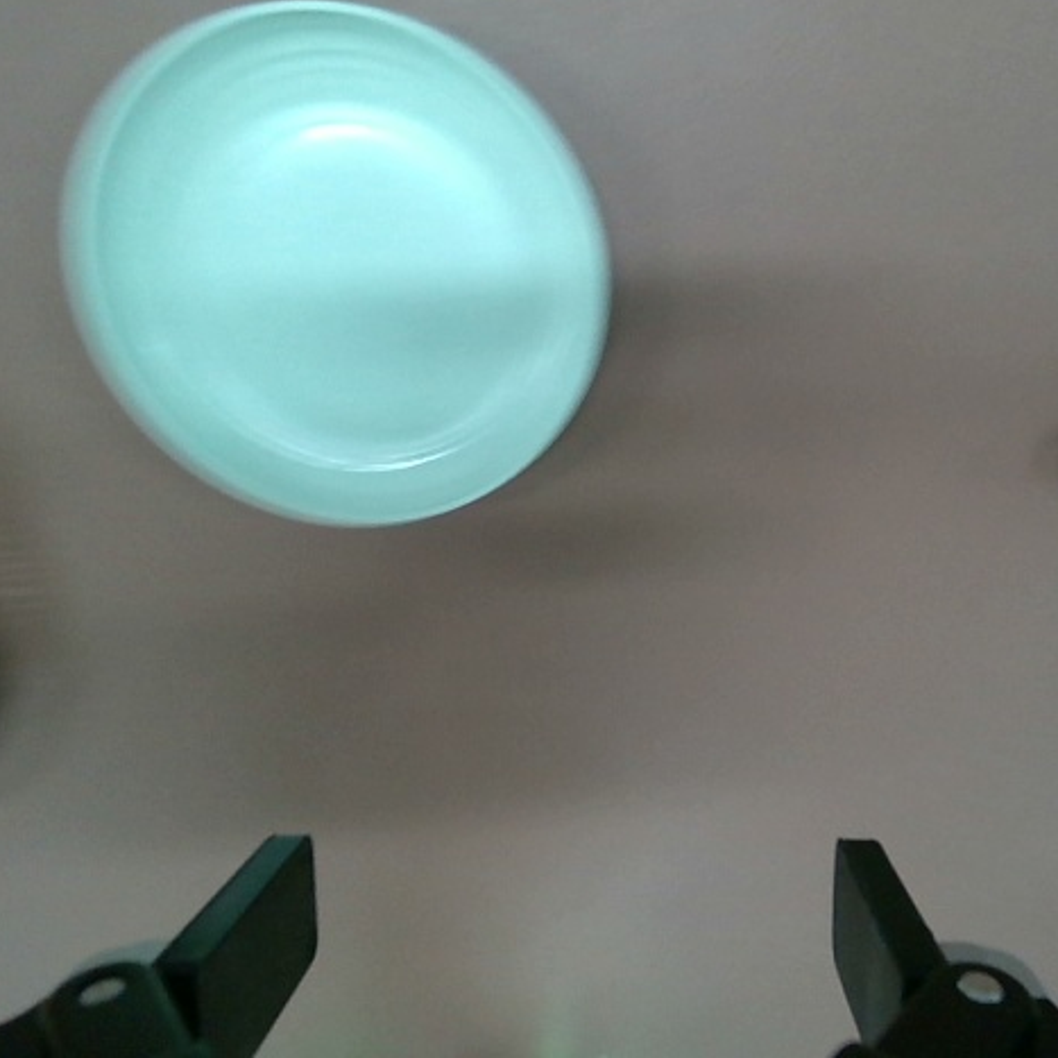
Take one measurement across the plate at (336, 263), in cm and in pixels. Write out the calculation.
Physical size ≈ 19.7 cm
Opposite edges: (156, 439), (513, 82)
Size in pixels = √((513 - 156)² + (439 - 82)²) = 505 px
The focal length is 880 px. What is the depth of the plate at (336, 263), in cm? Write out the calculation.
Depth = focal length × physical size / size in pixels = 880 × 19.7 / 505 = 34.3 cm
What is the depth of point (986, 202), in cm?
37.7
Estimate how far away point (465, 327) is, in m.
0.373
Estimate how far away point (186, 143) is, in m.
0.331
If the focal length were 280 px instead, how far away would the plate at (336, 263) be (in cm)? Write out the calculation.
Depth = focal length × physical size / size in pixels = 280 × 19.7 / 505 = 10.9 cm
